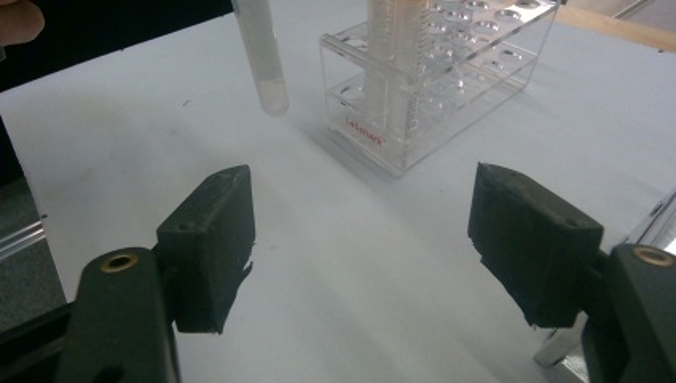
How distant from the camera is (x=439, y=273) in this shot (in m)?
0.188

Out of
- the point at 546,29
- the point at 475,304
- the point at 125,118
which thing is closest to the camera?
the point at 475,304

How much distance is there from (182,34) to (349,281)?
363mm

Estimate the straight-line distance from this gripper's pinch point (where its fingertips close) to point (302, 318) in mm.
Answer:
89

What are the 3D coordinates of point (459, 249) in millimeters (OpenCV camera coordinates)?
(70, 32, 196)

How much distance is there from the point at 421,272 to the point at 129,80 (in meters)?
0.328

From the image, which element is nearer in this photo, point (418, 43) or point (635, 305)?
point (635, 305)

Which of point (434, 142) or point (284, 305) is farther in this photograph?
point (434, 142)

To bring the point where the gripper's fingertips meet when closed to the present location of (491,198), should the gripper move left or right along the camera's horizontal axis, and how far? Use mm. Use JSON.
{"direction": "right", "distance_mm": 32}

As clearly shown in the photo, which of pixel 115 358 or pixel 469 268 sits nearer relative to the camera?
pixel 115 358

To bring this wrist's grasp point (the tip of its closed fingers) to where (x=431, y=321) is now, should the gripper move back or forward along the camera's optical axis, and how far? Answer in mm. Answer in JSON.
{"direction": "forward", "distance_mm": 59}

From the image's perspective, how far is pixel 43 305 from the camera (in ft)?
3.207

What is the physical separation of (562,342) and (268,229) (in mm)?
157

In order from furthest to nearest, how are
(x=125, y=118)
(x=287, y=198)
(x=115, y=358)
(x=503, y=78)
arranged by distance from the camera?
(x=125, y=118)
(x=503, y=78)
(x=287, y=198)
(x=115, y=358)

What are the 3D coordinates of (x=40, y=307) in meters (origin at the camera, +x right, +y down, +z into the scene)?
(-0.842, 0.326, 0.976)

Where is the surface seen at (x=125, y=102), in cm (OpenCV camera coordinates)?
(-19.3, -8.2, 31.3)

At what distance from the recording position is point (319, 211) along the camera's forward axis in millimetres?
220

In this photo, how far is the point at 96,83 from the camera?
0.337 meters

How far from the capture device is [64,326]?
0.064 meters

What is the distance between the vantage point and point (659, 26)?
5.813 feet

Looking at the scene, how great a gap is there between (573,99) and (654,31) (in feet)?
0.728

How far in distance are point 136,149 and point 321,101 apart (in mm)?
153

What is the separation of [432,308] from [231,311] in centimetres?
10.4

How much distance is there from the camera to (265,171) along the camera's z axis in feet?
0.810

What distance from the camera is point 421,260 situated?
0.193 meters

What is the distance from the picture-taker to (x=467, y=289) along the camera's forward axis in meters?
0.181

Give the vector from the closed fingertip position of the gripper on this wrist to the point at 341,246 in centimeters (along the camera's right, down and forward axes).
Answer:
(-0.6, 2.3, 9.0)
